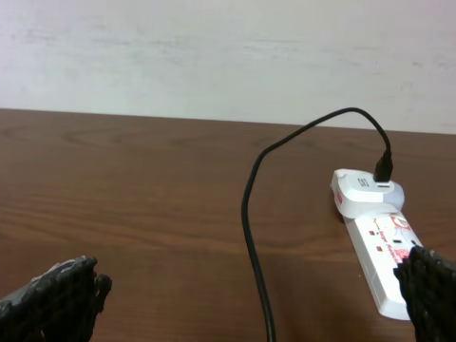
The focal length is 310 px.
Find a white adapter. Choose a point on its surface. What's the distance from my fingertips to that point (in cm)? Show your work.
Where the fingertips would meet: pixel (239, 282), depth ≈ 9.5 cm
White adapter: pixel (369, 199), depth ≈ 34.9 cm
Ahead = object depth − fingertip depth = 34.9 − 9.5 = 25.4 cm
Right of the fingertips ≈ 14.6 cm
Down from the fingertips ≈ 0.0 cm
Distance = √(ahead² + right² + down²) = √(25.4² + 14.6² + 0.0²) = 29.3 cm
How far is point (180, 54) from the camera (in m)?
0.554
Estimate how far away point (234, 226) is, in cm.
35.5
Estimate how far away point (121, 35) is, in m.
0.541
